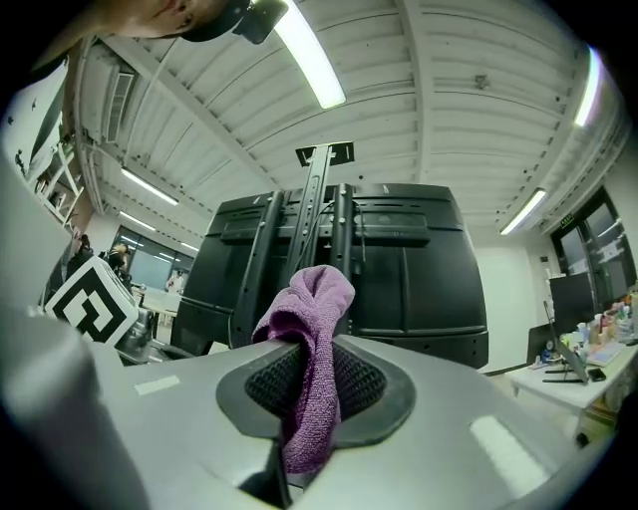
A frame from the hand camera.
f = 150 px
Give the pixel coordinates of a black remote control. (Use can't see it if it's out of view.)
can't see it
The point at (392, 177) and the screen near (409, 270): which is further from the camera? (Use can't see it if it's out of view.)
point at (392, 177)
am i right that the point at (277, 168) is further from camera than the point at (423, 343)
Yep
